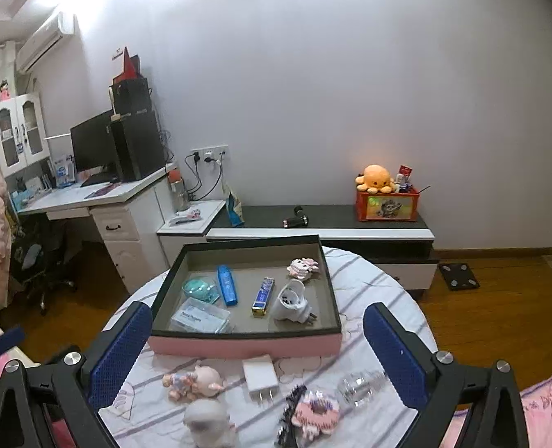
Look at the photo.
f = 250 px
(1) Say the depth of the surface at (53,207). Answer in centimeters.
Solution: about 115.6 centimeters
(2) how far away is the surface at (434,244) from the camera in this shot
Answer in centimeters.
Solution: about 149.2 centimeters
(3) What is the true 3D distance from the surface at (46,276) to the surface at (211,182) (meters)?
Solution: about 1.527 meters
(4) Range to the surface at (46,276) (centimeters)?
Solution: about 132.5 centimeters
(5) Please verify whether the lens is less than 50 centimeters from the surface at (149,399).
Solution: yes
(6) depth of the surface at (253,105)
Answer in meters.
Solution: about 1.286 meters
